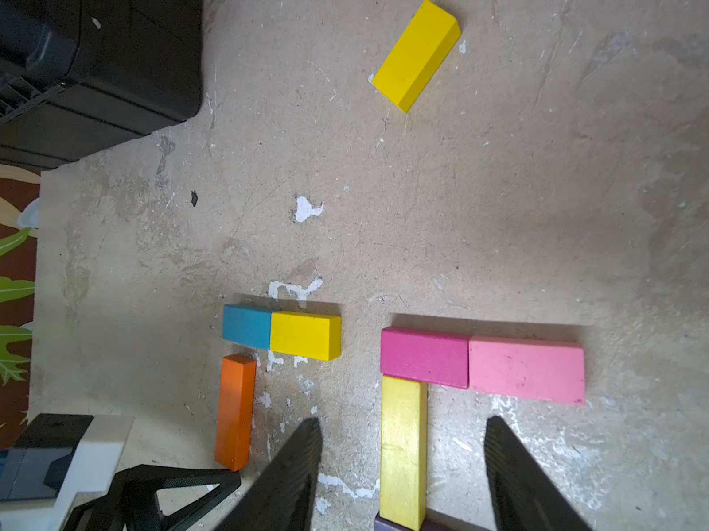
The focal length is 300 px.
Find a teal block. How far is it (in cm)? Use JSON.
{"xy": [246, 328], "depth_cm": 26.0}
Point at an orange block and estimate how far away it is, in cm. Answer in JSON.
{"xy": [237, 366], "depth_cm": 26.4}
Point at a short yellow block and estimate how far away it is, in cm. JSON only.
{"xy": [305, 334], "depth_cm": 23.3}
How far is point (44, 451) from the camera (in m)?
0.156
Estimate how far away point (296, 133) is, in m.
0.263
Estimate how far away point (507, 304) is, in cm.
18.8
